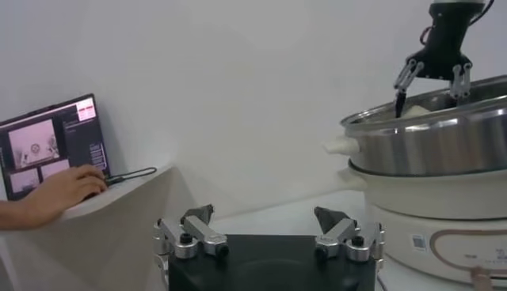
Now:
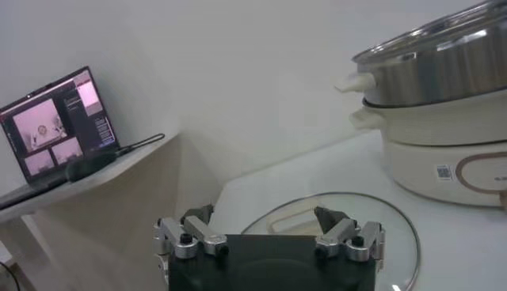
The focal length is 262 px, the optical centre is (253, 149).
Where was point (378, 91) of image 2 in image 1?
[361, 156]
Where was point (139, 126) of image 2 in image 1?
[130, 157]
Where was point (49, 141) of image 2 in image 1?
[40, 161]
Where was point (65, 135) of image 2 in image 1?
[57, 156]
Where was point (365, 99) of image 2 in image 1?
[350, 160]
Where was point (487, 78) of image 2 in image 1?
[456, 161]
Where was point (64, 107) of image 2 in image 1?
[62, 129]
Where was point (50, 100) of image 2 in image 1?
[49, 121]
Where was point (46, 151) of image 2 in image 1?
[34, 170]
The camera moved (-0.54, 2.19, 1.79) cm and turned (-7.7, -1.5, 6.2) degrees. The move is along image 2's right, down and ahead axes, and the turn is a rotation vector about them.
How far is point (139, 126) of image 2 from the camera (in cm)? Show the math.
In image 1: (130, 157)
Lens distortion: small
Without the rotation = (130, 157) rotated by (7.7, 1.5, -6.2) degrees = (138, 135)
Shift in y = 135 - 126 = 9 px, too small to triangulate
Depth ≈ 78.8 cm
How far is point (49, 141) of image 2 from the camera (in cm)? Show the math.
In image 1: (40, 161)
Lens distortion: small
Without the rotation = (40, 161) rotated by (7.7, 1.5, -6.2) degrees = (52, 148)
Shift in y = 148 - 141 = 7 px, too small to triangulate
Depth ≈ 83.1 cm
